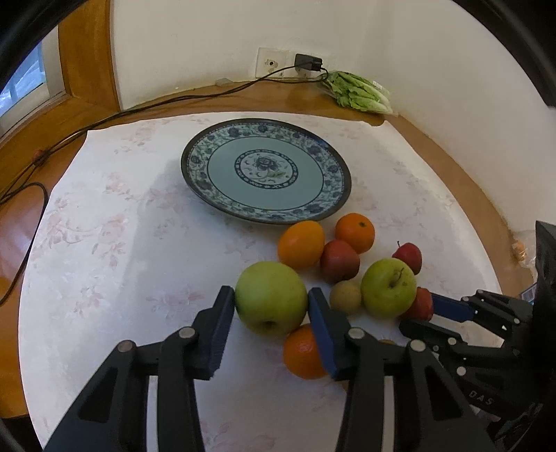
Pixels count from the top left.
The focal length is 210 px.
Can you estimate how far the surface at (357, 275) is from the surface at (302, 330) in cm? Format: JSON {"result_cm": 8.2}
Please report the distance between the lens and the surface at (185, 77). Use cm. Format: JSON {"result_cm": 32.9}
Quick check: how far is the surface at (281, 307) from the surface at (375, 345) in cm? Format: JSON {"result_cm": 5.2}
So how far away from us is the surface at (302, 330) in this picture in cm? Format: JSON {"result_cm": 11.2}
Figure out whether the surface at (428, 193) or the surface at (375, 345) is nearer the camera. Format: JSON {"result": "surface at (375, 345)"}
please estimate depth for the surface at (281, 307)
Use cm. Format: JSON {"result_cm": 10.6}
